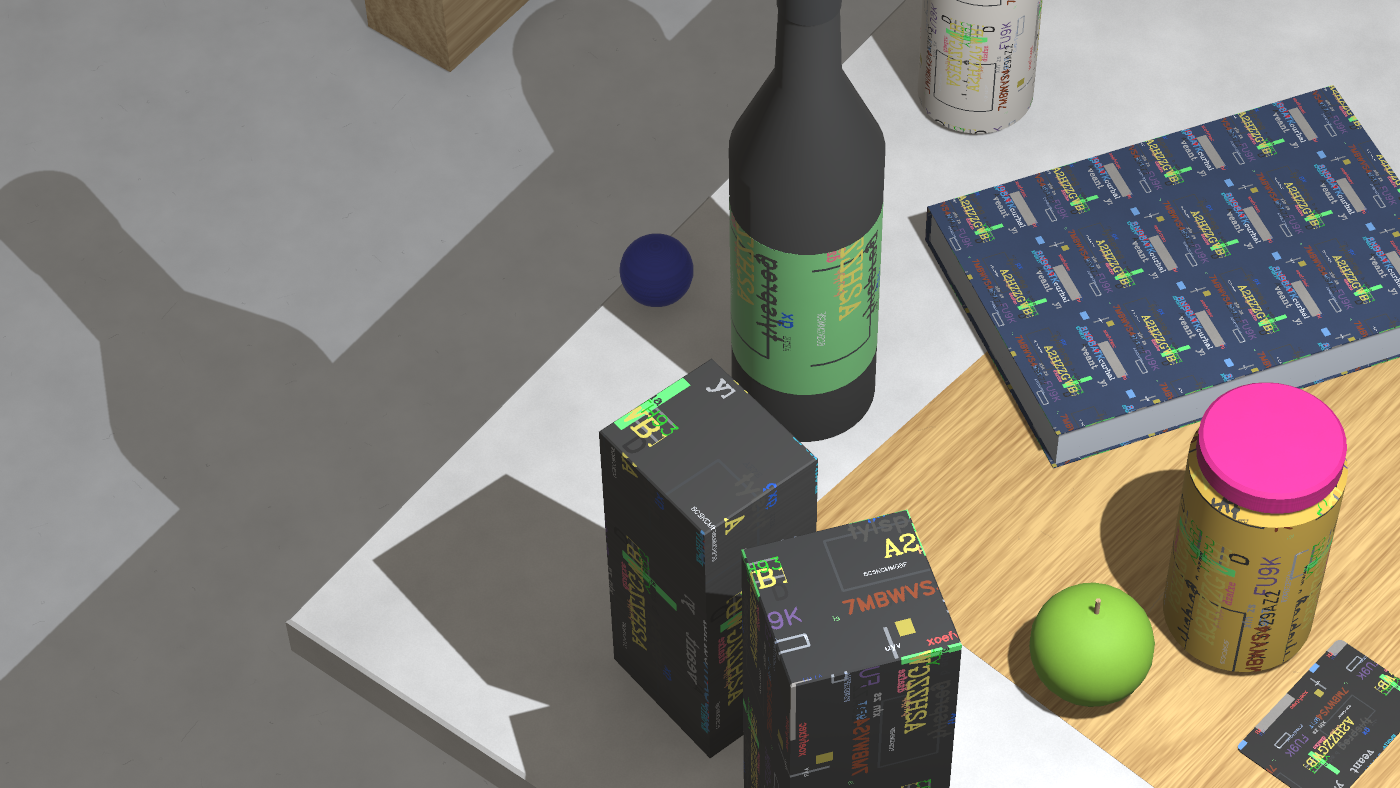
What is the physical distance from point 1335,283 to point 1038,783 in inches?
13.29

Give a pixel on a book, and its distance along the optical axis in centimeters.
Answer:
[1181, 271], 170.1 centimeters

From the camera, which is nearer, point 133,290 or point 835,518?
point 835,518

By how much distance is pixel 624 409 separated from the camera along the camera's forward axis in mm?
1686

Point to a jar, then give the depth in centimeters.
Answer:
(1255, 526), 147.7 centimeters

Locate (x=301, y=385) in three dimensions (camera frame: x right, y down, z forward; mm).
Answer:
(-323, -7, 2592)

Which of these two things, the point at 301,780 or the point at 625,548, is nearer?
the point at 625,548

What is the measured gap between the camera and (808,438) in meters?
1.669

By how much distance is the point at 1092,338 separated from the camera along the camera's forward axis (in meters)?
1.673

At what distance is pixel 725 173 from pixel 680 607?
1.284m

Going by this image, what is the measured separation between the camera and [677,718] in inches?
61.39

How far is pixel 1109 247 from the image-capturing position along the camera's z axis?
5.616ft

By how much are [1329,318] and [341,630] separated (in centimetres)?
53.9

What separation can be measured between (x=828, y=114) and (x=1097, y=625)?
276 millimetres

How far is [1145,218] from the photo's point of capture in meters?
1.724

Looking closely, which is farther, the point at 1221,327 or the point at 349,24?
the point at 349,24

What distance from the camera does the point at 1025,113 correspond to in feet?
5.917

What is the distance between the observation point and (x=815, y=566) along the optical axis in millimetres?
1378

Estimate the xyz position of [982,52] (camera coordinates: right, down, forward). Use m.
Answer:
(0.154, -0.186, 1.745)
